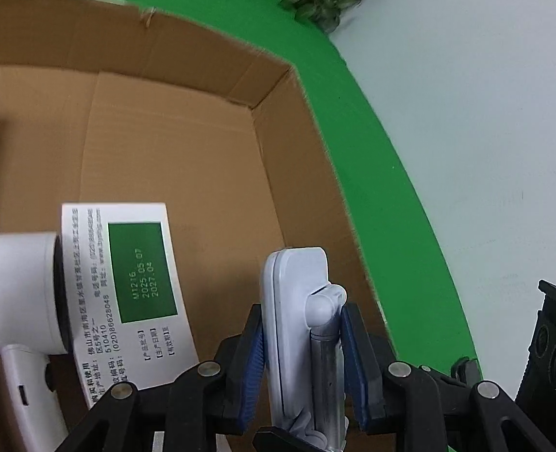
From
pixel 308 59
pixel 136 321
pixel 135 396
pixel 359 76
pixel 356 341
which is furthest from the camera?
pixel 359 76

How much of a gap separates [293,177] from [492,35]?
0.58 metres

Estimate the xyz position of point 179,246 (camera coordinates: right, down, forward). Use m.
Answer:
(-0.070, 0.014, 0.204)

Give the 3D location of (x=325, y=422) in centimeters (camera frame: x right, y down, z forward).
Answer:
(1.8, 8.2, 10.4)

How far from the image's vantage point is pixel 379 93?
642 millimetres

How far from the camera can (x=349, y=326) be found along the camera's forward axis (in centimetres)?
10.1

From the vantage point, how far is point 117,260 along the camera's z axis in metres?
0.13

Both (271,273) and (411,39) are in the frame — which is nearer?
(271,273)

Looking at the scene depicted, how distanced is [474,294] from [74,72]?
69.6 cm

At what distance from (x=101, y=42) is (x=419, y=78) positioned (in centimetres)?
62.5

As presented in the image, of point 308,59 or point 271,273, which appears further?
point 308,59

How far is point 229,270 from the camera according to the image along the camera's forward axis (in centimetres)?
22.0

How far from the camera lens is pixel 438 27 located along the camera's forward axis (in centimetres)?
50.6

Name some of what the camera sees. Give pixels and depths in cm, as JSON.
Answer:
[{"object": "green label", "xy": [136, 276], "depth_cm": 13.7}, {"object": "open cardboard box", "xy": [190, 58], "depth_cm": 23.3}, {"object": "white wall", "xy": [525, 116], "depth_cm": 39.5}]

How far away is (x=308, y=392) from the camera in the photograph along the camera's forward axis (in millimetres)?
108

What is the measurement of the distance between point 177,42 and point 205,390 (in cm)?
25.6

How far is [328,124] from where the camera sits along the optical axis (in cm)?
45.0

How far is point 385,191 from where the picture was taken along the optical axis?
47.4cm
